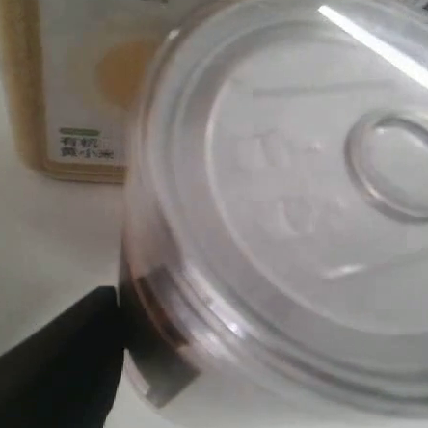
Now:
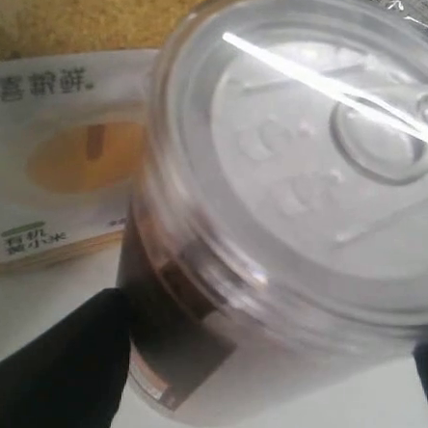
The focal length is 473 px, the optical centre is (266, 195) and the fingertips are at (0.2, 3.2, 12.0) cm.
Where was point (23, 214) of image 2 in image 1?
[83, 116]
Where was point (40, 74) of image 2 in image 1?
out of view
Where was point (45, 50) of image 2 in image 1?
out of view
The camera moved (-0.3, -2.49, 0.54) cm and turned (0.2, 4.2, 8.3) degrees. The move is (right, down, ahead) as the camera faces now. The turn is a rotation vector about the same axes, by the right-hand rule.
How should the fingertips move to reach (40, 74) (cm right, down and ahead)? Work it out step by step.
Match in image 1: out of view, so can't triangulate
Depth by eye: about 10.4 cm
Right of the camera = (x - centre x) * depth / focal length = (40 - 266) * 10.4 / 473 = -5.0 cm
Down from the camera = (y - centre y) * depth / focal length = (74 - 195) * 10.4 / 473 = -2.7 cm
From the fingertips = (right, down, depth) - fingertips = (-5.0, -2.7, 10.4) - (0.2, 3.2, 12.0) = (-5.2, -5.9, -1.6) cm
Between the fingers? no
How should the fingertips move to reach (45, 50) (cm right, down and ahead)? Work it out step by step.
Match in image 1: out of view, so can't triangulate
Depth by eye: about 10.0 cm
Right of the camera = (x - centre x) * depth / focal length = (45 - 266) * 10.0 / 473 = -4.7 cm
Down from the camera = (y - centre y) * depth / focal length = (50 - 195) * 10.0 / 473 = -3.1 cm
From the fingertips = (right, down, depth) - fingertips = (-4.7, -3.1, 10.0) - (0.2, 3.2, 12.0) = (-4.9, -6.3, -2.0) cm
Between the fingers? no
